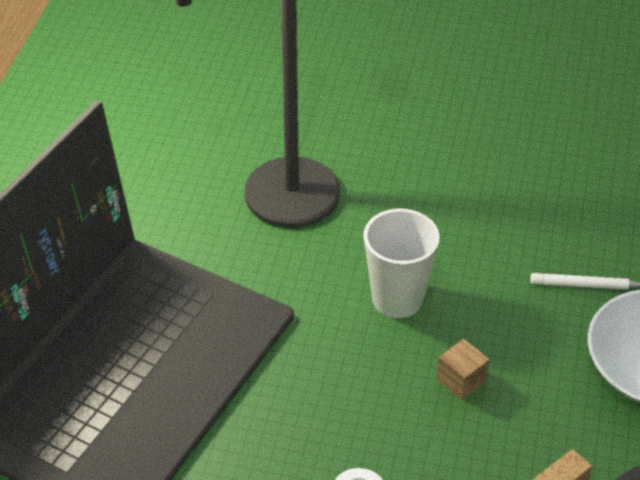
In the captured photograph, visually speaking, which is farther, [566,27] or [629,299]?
[566,27]

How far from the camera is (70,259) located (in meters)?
1.477

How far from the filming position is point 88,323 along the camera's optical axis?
4.893ft

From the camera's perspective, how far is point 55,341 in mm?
1473

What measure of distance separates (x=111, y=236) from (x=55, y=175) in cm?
14.4

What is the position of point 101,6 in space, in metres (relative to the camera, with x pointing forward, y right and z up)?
(1.891, -0.295, 0.315)

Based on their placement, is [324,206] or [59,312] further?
[324,206]

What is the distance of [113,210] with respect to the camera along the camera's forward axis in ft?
4.993

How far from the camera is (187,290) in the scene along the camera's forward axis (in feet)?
4.995

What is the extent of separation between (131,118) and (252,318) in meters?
0.371

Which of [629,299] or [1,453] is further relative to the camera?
[629,299]

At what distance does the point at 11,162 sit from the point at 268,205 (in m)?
0.323

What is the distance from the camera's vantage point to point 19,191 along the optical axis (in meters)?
1.365

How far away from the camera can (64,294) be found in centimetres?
148.7

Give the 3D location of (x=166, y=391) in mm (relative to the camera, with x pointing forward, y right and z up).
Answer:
(1429, -157, -155)

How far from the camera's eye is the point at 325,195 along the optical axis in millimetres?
1622

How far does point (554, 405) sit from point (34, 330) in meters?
0.543
